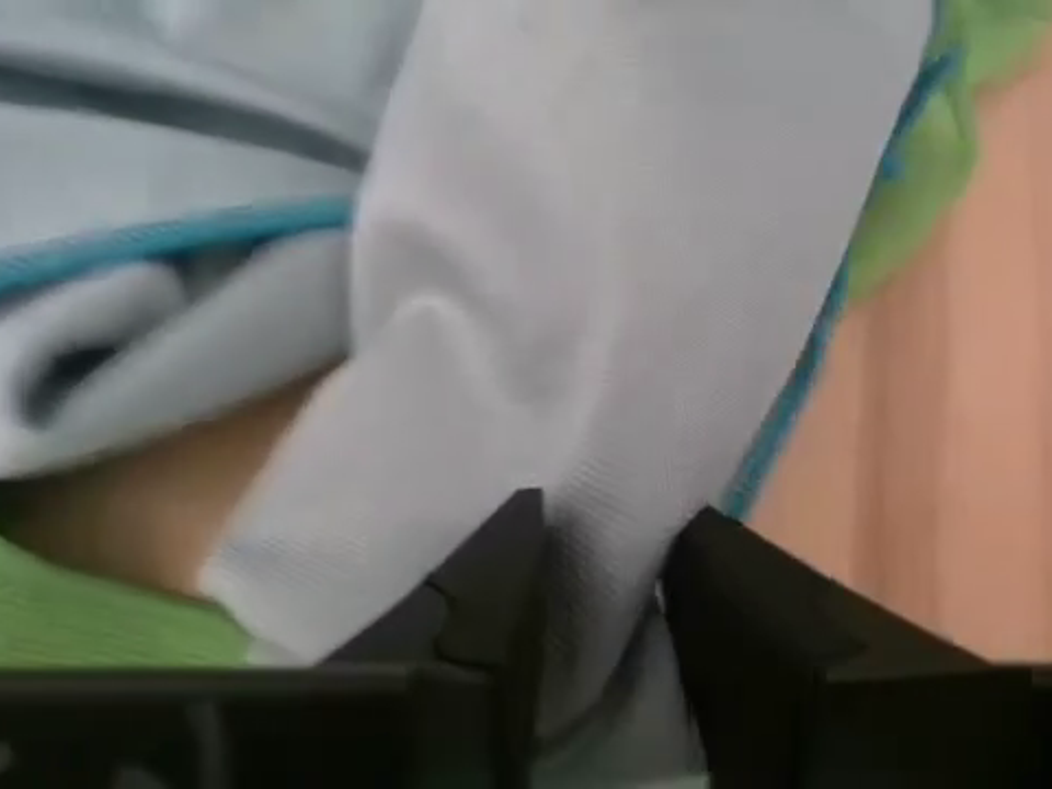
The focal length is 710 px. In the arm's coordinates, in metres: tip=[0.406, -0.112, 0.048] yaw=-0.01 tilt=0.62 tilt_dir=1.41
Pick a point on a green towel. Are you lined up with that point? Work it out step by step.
Green towel: pixel (993, 31)
Going straight down, the gripper lands at: (603, 524)
Offset right in the image ≈ 0.117 m
Offset up in the image ≈ 0.136 m
Image right, in the arm's axes = (cos(yaw), sin(yaw)) = (cos(-0.01), sin(-0.01)) = (1.000, -0.010)
Image up, in the arm's axes = (-sin(yaw), cos(yaw)) = (0.010, 1.000)
Move = offset right × image right + offset up × image up = 0.117 × (1.000, -0.010) + 0.136 × (0.010, 1.000) = (0.118, 0.135) m
Target = tip + move = (0.406, -0.112) + (0.118, 0.135) = (0.524, 0.023) m
Length of the move = √(0.118² + 0.135²) = 0.179 m
Lined up (within 0.02 m)? 0.179 ≥ 0.02, so no
